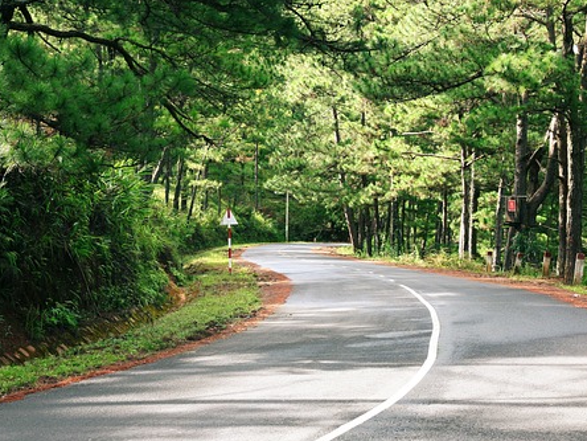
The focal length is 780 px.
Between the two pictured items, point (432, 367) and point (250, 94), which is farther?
point (250, 94)

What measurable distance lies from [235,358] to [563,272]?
659 inches

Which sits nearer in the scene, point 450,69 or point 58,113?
point 58,113

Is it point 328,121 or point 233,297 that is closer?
point 233,297

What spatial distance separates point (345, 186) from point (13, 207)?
36.2 m

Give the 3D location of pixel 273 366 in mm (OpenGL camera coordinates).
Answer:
(-271, -1936, -10407)

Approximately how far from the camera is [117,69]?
1642cm

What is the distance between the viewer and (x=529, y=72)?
61.0ft

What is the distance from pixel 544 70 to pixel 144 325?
1113 cm

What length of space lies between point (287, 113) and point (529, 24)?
1178 inches

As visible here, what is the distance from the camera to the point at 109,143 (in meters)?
11.7

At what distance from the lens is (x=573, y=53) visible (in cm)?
2429

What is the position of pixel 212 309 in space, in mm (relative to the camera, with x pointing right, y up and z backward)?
(-1816, -1984, -17577)

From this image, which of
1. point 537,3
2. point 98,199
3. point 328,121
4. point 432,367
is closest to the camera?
point 432,367

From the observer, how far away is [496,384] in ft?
29.1

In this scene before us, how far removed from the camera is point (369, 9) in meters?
36.6

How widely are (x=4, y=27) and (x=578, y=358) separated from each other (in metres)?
9.03

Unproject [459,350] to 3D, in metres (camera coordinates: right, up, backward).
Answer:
(2.42, -1.89, -11.28)

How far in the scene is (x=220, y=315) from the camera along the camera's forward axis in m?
16.3

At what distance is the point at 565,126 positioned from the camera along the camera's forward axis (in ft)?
80.7

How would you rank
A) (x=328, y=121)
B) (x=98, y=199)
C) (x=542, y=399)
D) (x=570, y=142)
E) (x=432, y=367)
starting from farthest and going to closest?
(x=328, y=121)
(x=570, y=142)
(x=98, y=199)
(x=432, y=367)
(x=542, y=399)

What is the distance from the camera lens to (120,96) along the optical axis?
450 inches

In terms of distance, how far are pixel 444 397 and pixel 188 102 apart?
1071 cm
